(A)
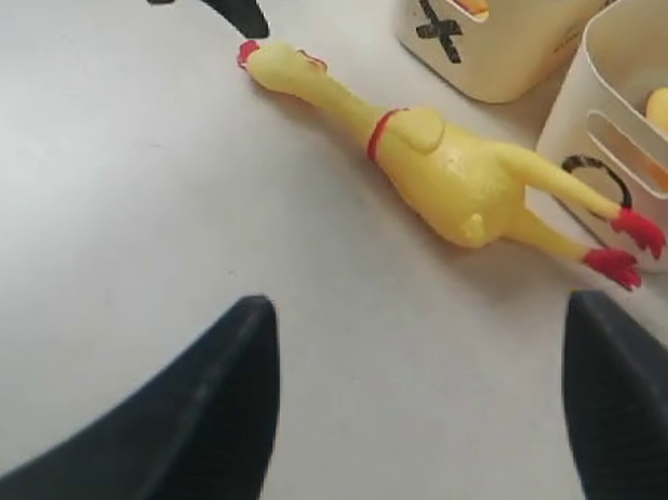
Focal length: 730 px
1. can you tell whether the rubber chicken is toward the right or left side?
right
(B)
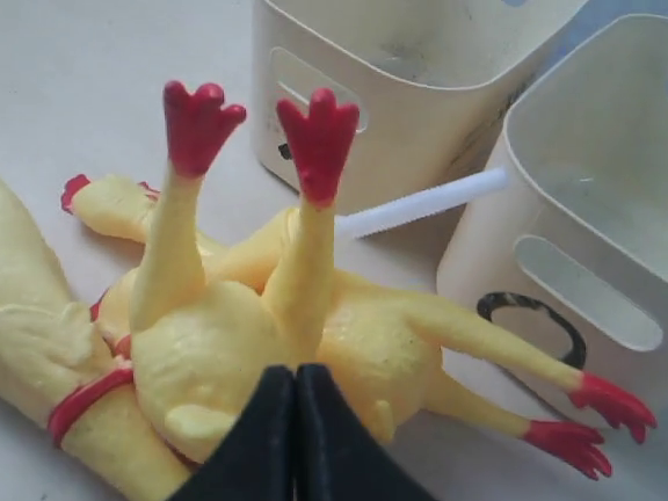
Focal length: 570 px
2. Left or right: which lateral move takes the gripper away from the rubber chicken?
right
